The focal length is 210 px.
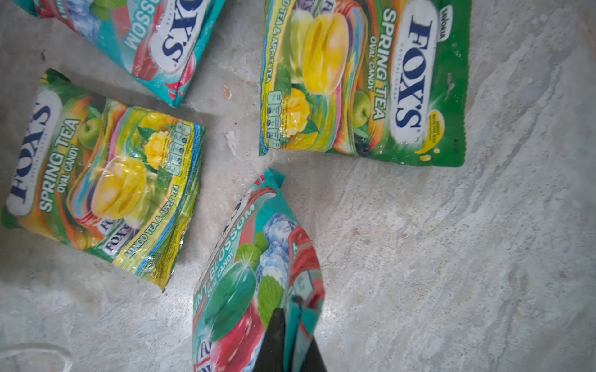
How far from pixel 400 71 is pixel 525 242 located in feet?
0.584

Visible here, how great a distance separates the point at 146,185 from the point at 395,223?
22.1 centimetres

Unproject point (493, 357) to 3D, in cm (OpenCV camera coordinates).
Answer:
(19.0, 13.4, 19.1)

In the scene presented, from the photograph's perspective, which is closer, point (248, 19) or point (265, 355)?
point (265, 355)

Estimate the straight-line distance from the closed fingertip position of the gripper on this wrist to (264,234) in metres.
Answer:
0.056

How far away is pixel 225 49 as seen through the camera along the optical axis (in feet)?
0.620

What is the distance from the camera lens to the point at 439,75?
6.55 inches

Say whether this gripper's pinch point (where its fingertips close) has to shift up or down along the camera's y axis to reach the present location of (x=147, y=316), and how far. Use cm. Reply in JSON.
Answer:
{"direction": "down", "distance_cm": 5.5}

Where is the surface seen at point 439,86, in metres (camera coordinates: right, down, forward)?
(0.122, -0.085, 0.167)

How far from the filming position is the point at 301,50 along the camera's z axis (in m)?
0.153

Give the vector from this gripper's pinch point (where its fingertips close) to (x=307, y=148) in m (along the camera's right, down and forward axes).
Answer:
(0.017, -0.090, 0.077)

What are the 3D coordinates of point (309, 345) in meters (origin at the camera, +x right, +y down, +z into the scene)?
(0.008, 0.045, 0.069)

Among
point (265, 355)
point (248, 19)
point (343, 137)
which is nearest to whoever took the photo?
point (265, 355)

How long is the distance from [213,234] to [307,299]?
0.465ft

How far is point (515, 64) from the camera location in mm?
178

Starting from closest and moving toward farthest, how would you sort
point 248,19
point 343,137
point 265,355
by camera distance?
1. point 265,355
2. point 343,137
3. point 248,19

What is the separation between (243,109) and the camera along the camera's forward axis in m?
0.191

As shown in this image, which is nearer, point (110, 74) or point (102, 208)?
point (102, 208)

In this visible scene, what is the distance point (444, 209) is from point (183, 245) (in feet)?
0.790

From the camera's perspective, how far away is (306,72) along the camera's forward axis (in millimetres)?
154

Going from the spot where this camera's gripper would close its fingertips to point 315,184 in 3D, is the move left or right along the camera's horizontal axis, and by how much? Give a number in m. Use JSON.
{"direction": "right", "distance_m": 0.027}

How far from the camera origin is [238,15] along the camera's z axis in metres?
0.187

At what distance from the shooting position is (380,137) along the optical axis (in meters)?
0.165

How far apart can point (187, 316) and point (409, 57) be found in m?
0.287

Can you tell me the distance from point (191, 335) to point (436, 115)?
0.285 metres

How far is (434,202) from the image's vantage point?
18.6 centimetres
